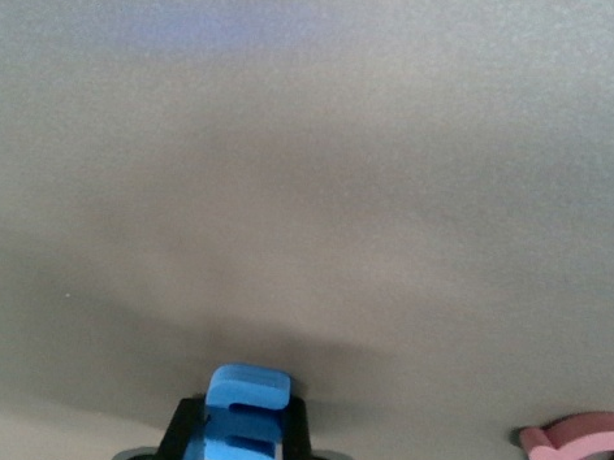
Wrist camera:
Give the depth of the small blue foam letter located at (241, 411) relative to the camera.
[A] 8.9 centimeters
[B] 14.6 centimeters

[B] 14.6 centimeters

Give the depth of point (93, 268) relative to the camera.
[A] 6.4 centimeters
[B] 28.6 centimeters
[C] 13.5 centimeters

[C] 13.5 centimeters

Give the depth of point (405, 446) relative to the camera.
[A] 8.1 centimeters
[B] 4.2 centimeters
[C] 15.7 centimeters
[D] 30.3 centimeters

[C] 15.7 centimeters

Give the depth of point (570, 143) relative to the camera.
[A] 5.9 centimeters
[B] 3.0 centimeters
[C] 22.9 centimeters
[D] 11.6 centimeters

[D] 11.6 centimeters

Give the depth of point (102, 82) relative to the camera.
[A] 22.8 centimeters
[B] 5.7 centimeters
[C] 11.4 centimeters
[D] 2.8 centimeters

[C] 11.4 centimeters

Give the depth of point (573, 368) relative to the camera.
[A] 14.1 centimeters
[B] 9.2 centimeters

[A] 14.1 centimeters

